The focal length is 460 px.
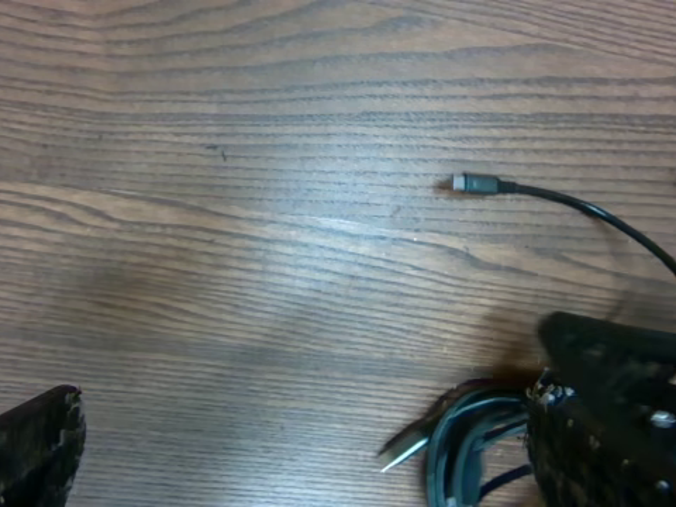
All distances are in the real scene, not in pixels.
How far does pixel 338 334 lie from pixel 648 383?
0.457 feet

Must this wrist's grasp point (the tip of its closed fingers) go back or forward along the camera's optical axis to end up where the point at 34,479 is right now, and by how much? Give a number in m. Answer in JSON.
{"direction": "back", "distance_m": 0.018}

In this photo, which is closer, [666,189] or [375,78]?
[375,78]

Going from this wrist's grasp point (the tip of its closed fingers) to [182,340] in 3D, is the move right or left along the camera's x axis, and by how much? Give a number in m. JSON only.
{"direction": "left", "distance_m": 0.076}

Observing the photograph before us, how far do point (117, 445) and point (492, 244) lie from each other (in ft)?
0.757

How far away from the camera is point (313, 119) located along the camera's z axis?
0.246 meters

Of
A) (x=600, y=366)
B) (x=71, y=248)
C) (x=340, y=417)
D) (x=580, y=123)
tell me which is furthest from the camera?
(x=580, y=123)

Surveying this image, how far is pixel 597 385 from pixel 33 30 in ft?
1.027

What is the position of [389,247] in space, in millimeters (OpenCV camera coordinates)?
(28, -3, 254)

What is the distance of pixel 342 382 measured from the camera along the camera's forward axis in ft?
0.825

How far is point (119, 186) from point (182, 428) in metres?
0.130

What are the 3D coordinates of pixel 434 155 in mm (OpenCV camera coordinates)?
(53, -55, 258)

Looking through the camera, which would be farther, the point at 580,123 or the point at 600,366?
the point at 580,123

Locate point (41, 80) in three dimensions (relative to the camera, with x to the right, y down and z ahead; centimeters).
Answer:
(-14.9, -8.7, 22.1)

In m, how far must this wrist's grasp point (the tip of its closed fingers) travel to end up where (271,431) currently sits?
0.165

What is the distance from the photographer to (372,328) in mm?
254

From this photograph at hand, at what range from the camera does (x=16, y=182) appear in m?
0.219

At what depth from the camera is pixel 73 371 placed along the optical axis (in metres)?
0.226

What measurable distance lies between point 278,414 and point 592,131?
0.800ft

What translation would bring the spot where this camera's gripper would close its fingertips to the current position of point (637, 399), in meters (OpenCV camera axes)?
(0.126, 0.025, 0.094)

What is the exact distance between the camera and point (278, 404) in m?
0.245

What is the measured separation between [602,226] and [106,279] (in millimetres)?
281

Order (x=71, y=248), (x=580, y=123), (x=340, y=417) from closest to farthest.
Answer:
1. (x=71, y=248)
2. (x=340, y=417)
3. (x=580, y=123)

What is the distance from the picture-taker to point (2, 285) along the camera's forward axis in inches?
8.62

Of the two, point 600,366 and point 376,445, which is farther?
point 376,445

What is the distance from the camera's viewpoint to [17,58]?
21.8 centimetres

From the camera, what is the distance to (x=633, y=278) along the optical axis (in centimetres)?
28.3
